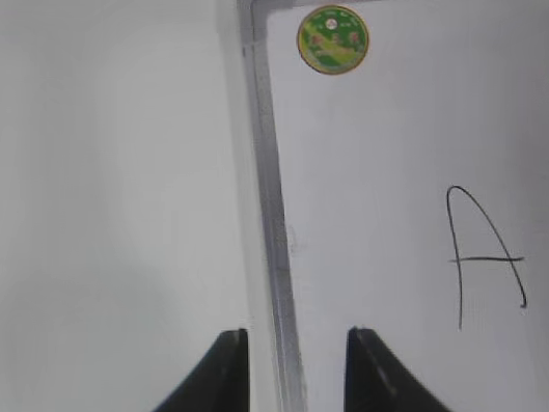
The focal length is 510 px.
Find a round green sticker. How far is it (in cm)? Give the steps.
Location: (332, 39)
Edges: (297, 40), (368, 40)
Apparent span = 368 - 297 = 71 px
Real span ≈ 5.5 cm
Depth = focal length · real span / apparent span = 510 · 5.5 / 71 = 39.5 cm
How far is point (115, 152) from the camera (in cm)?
38.1
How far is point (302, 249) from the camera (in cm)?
37.9
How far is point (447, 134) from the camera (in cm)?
38.9
